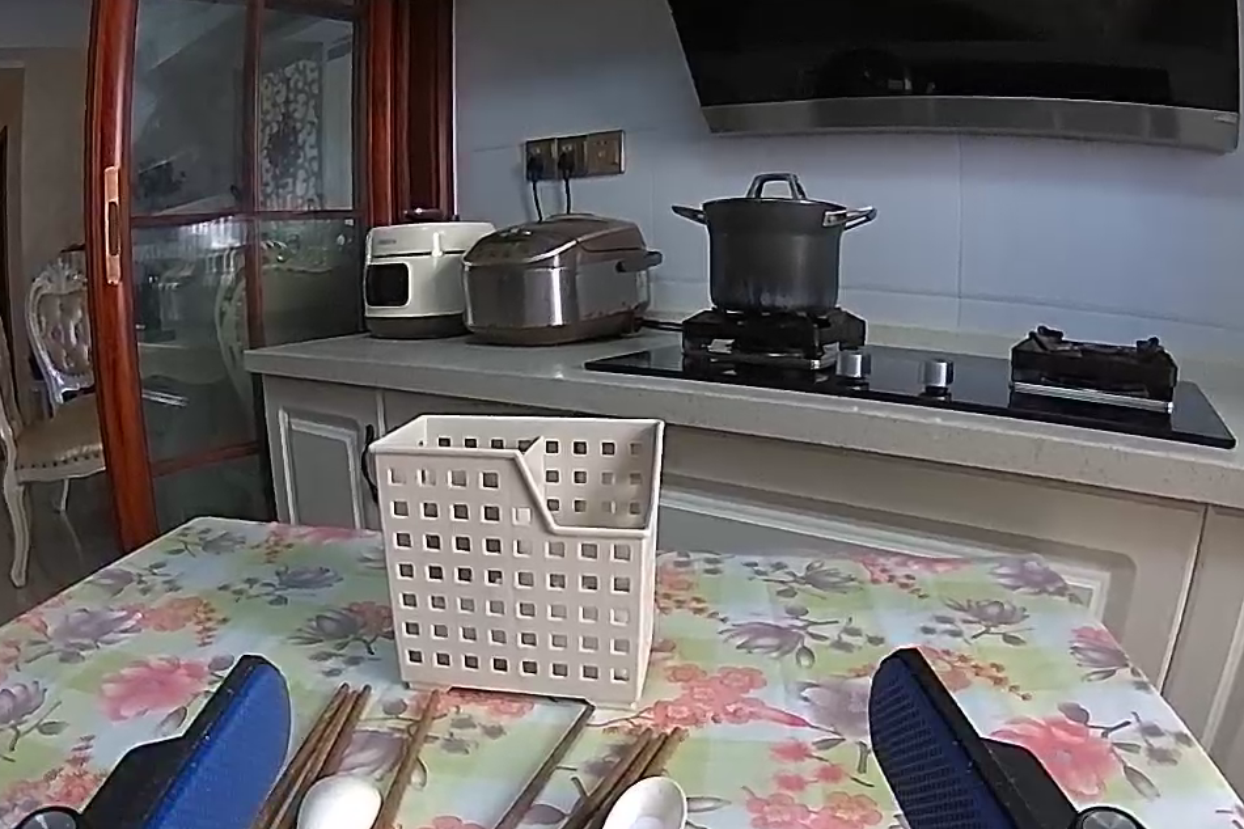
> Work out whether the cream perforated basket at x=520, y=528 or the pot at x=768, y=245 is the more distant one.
The pot
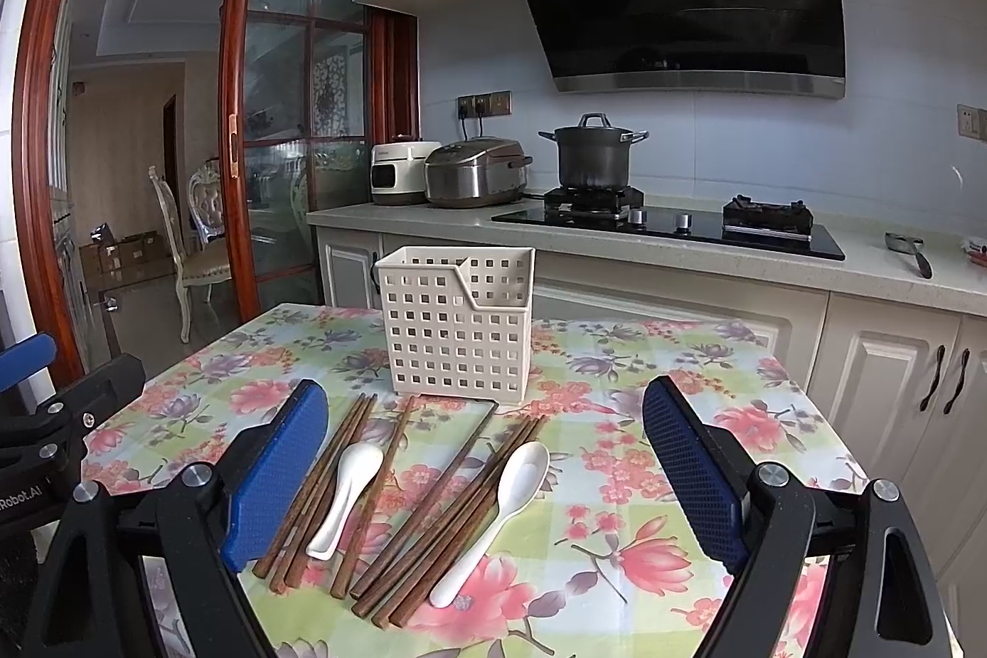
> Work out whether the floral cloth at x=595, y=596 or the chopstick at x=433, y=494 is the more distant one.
The chopstick
